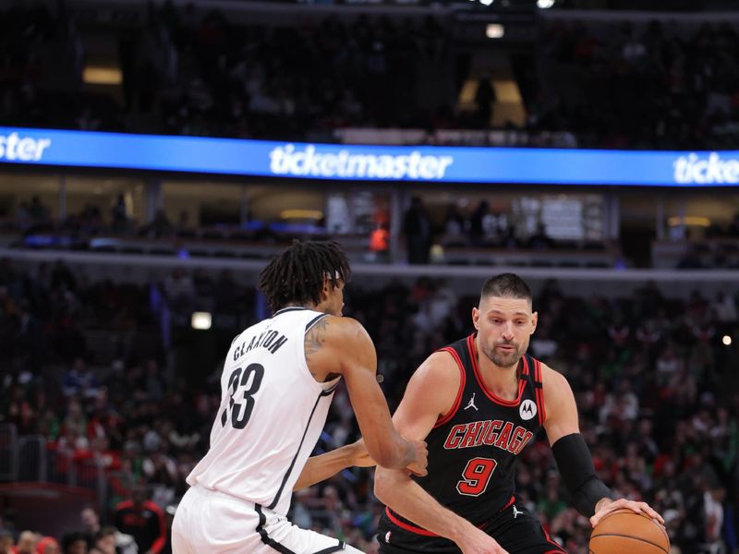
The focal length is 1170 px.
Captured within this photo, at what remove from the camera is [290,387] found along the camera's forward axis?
4.76m

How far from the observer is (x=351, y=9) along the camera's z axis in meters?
30.5

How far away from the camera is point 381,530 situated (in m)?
6.18

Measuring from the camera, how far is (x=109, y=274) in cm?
2653

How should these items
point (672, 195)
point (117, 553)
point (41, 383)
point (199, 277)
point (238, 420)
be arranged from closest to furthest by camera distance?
1. point (238, 420)
2. point (117, 553)
3. point (41, 383)
4. point (199, 277)
5. point (672, 195)

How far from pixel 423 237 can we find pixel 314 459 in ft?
70.4

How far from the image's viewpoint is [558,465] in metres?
6.01

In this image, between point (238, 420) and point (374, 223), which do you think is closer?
point (238, 420)

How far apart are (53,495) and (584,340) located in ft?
37.6

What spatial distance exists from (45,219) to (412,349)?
930 cm

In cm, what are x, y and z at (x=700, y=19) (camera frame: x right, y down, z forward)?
(887, -689, 3127)

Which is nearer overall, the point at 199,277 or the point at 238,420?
the point at 238,420

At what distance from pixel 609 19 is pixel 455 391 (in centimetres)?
2714

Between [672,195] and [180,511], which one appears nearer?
[180,511]

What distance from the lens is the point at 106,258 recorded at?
25891 millimetres

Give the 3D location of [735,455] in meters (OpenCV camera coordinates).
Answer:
(6.00, 2.93, 19.11)

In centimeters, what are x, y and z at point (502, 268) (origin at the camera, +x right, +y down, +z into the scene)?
(304, -20, 2673)

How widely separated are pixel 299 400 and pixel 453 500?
1.53m

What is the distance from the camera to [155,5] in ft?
97.8

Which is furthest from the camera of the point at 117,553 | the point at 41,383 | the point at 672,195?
the point at 672,195

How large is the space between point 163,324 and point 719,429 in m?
11.2

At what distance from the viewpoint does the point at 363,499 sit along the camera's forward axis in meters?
16.9

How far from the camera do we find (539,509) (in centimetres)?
1619
